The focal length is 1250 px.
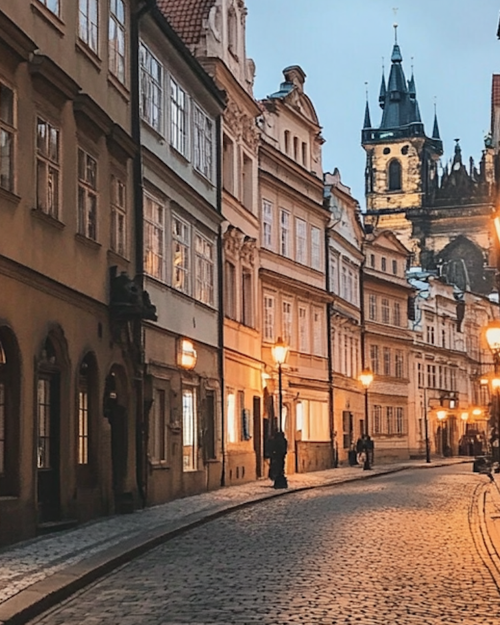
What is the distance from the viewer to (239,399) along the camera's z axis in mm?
35926

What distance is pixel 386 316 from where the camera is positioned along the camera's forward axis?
65739 mm

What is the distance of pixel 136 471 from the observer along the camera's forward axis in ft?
76.1

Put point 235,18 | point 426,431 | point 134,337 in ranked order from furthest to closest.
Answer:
point 426,431 → point 235,18 → point 134,337

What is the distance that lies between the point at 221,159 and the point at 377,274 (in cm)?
3085

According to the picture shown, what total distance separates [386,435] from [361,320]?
336 inches

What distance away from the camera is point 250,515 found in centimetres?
2310

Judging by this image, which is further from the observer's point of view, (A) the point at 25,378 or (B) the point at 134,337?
(B) the point at 134,337

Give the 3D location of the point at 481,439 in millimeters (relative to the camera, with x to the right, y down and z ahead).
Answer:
(13586, 7466, 73226)

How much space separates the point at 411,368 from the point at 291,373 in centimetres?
2773

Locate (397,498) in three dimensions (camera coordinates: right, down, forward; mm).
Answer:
(3434, 4338, 29073)

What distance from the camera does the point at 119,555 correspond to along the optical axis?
49.3 ft

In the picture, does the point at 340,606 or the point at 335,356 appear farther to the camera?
the point at 335,356

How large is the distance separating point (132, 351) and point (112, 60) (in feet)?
17.6

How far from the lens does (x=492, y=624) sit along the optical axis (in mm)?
10914

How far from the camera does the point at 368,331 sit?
62.0 m

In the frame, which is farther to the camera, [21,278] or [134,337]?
[134,337]

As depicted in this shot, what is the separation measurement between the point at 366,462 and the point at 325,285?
7.41 meters

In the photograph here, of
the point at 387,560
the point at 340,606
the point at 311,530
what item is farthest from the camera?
the point at 311,530

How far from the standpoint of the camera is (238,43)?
37.0 m

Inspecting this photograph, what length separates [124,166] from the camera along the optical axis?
23.5 metres

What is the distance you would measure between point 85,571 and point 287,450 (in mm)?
26602

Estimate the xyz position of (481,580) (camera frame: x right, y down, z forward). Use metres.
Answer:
(2.58, 3.00, 13.92)
